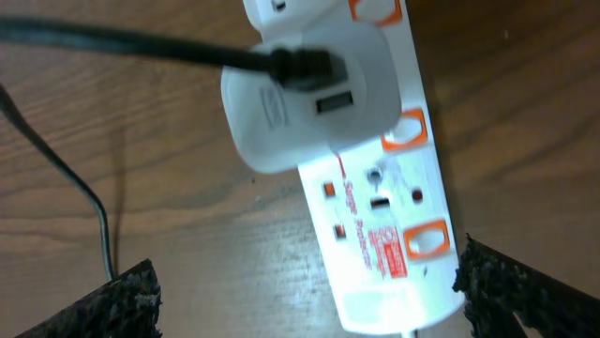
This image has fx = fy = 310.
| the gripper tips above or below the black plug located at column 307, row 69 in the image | below |
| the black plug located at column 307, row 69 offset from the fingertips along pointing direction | 0.4 in |
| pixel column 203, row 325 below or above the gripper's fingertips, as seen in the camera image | below |
